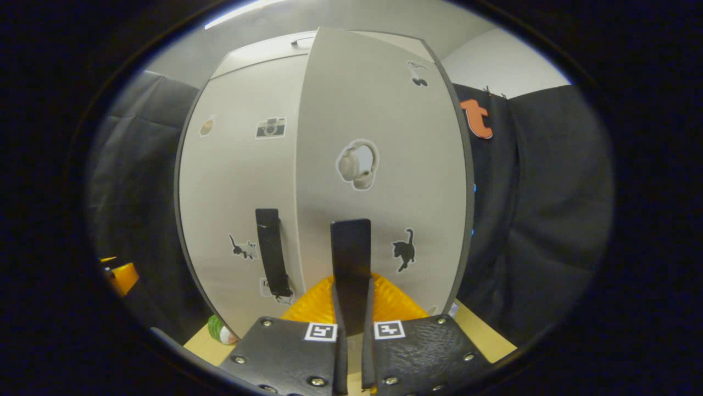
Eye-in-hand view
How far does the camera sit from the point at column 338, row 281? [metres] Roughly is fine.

Roughly 0.12 m

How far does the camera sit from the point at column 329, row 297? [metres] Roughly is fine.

Roughly 0.11 m

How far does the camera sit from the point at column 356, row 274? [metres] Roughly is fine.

Roughly 0.13 m

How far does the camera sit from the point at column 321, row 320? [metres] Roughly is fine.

Roughly 0.08 m

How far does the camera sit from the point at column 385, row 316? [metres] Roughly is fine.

Roughly 0.08 m

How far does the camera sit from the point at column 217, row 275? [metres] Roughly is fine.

Roughly 0.19 m

